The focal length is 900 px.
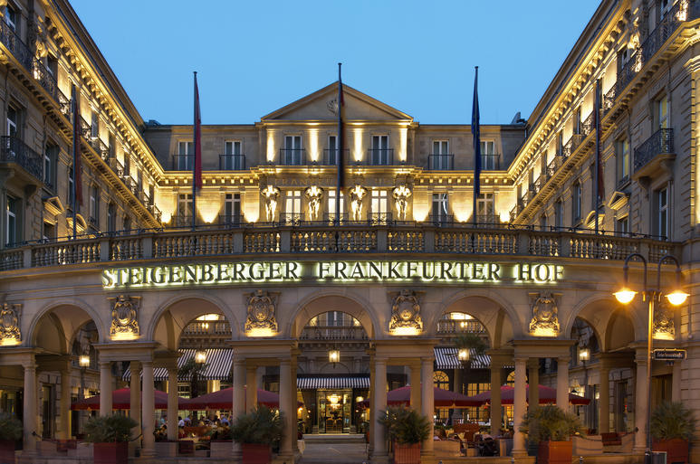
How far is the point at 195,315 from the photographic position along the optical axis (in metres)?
32.8

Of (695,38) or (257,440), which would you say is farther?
(695,38)

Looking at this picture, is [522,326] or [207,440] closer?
[522,326]

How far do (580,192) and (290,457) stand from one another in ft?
83.4

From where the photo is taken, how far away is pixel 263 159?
63938 mm

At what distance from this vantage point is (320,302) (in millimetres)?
30828

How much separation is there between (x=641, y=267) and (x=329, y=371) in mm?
32795

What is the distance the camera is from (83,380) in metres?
48.1

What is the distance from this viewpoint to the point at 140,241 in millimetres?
29828

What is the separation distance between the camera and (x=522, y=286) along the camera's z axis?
28.7 meters

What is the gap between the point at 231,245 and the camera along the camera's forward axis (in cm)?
2911

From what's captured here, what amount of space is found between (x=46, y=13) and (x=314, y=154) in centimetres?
2573

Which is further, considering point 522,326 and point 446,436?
point 446,436

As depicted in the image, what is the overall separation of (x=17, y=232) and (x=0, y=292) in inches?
253

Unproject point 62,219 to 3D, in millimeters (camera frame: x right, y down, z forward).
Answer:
(-13521, -597, 42406)

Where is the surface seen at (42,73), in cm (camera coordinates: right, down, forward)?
(-1337, -688, 3909)

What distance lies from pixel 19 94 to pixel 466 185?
35.4 meters

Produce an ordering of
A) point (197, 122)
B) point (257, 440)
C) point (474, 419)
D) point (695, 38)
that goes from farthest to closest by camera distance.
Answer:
point (474, 419)
point (197, 122)
point (695, 38)
point (257, 440)

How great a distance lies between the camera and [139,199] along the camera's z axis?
58.8 m

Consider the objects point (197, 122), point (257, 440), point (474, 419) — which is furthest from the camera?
point (474, 419)

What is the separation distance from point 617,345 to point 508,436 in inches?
225

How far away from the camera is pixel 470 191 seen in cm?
6475

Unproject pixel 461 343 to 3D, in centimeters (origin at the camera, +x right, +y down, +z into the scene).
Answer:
(697, 697, 5634)
